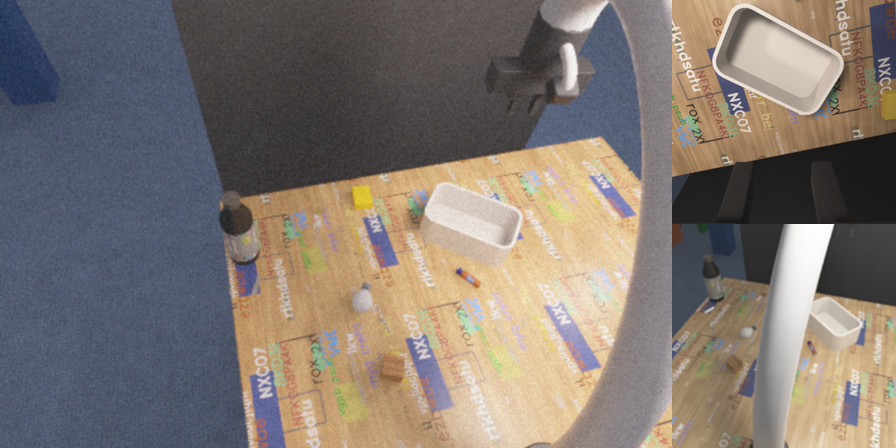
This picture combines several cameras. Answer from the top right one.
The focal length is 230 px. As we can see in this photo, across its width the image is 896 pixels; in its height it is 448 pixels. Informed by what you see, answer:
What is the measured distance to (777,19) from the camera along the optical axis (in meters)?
0.301

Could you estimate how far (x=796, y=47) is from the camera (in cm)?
37.7

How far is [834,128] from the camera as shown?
0.442 m

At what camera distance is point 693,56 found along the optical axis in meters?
0.385

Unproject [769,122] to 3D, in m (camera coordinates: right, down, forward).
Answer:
(-0.028, 0.020, 0.436)

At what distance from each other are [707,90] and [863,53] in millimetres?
277

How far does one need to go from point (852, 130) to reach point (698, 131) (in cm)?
29.8

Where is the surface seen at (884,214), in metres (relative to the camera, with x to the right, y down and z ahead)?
(0.233, 0.239, 0.536)

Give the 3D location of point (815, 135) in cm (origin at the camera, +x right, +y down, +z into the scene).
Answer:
(6.1, 4.6, 44.8)

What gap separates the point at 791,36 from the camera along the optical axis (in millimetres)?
370

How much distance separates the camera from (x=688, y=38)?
0.373 metres

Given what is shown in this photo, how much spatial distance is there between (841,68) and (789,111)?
0.137m

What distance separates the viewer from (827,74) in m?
0.373

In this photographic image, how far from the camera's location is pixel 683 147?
45.8cm

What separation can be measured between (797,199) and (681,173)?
31.9 centimetres

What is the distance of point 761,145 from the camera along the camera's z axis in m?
0.456
